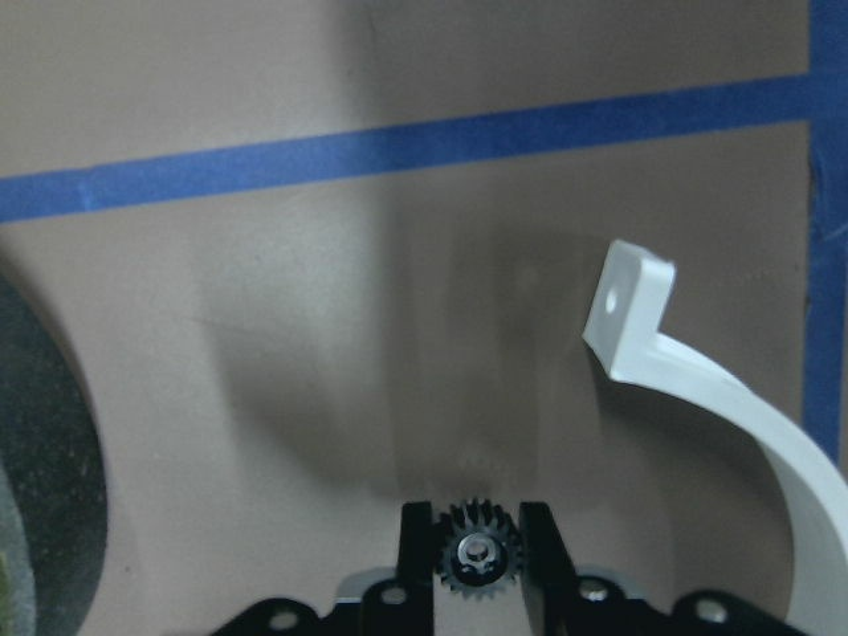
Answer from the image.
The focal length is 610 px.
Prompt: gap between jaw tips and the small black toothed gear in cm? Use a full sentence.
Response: The small black toothed gear sits 1.7 cm from the gripper's fingertips.

